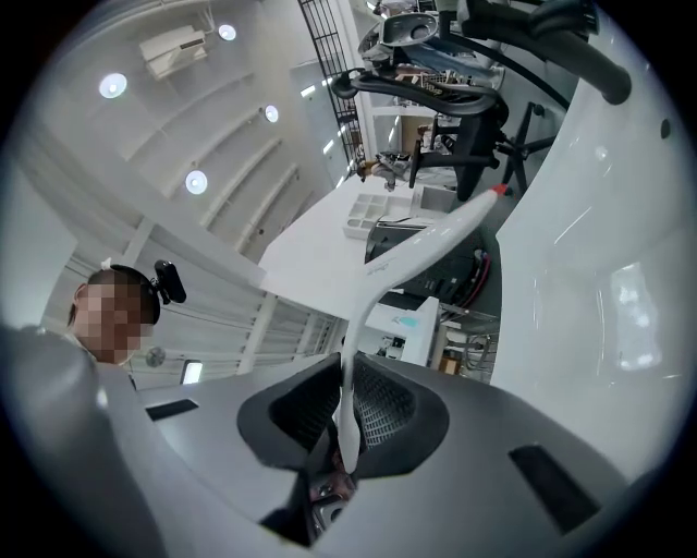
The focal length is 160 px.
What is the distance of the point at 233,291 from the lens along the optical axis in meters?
1.917

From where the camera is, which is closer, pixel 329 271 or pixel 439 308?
pixel 439 308

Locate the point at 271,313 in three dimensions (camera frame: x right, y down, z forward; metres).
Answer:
(-1.212, 0.603, 2.442)

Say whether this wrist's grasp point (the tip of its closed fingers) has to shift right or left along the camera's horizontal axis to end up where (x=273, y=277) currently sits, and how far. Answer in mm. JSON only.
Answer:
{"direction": "left", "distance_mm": 973}

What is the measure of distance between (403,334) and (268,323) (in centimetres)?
201.4

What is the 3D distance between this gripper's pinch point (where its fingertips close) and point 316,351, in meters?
4.812

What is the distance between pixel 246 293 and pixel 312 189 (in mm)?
7055

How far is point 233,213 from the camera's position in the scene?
466.3cm

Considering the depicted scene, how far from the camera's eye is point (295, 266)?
304.0 cm

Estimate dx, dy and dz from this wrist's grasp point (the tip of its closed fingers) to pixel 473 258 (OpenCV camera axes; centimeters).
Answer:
(97.1, -18.1, 98.4)

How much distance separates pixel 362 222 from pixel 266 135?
5.907 metres

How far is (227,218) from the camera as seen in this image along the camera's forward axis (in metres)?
4.497

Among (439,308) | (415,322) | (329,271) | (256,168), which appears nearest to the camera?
(439,308)

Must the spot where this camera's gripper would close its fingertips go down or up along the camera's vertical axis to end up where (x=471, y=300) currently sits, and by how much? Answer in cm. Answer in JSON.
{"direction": "down", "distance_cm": 16.3}

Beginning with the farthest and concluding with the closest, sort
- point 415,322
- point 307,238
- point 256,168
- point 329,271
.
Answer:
point 256,168 → point 307,238 → point 329,271 → point 415,322

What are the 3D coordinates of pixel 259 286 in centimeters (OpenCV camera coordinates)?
(-118.6, 14.4, 205.3)

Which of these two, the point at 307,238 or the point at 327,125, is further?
the point at 327,125

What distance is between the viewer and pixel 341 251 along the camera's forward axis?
9.665 feet

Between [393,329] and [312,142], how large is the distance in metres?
7.089

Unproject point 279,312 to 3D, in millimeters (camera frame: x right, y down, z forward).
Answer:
(-1293, 693, 2923)

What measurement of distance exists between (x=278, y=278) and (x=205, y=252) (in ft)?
3.046

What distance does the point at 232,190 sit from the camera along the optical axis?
432.1cm

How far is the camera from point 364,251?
283.6 centimetres

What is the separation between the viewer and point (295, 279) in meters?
1.986

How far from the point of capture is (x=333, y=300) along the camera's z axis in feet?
5.829

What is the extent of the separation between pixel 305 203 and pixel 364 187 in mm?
4990

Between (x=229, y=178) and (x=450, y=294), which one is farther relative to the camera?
(x=229, y=178)
